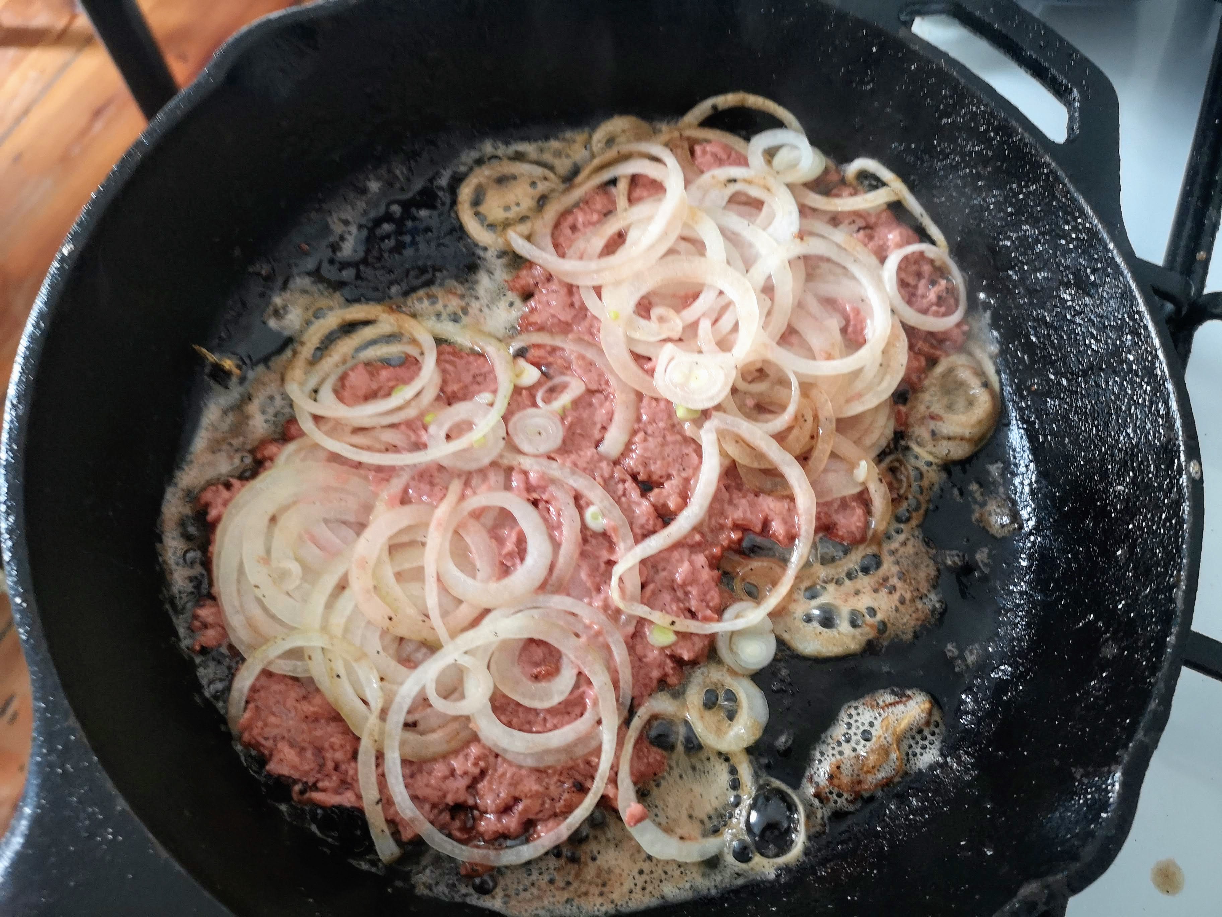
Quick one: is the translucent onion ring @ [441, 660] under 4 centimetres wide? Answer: no
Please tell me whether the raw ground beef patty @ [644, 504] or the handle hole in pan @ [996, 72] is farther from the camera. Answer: It's the handle hole in pan.
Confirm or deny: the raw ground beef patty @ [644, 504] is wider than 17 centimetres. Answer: no
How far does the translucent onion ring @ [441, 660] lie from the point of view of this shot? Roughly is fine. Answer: That's 27 centimetres.
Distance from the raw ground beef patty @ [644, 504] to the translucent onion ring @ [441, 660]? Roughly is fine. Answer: Roughly 7 centimetres in a straight line.
